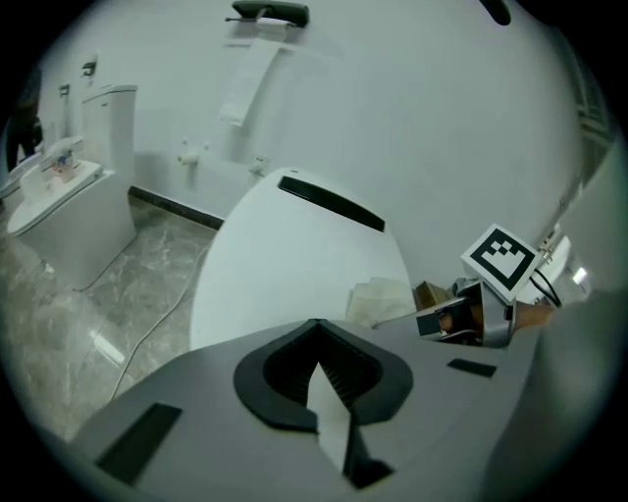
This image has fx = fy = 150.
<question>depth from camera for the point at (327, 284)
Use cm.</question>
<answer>I'd say 21.8 centimetres.</answer>
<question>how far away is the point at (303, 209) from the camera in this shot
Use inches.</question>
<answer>Roughly 11.8 inches from the viewpoint.</answer>
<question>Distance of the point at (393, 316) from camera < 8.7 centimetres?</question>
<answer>No.</answer>
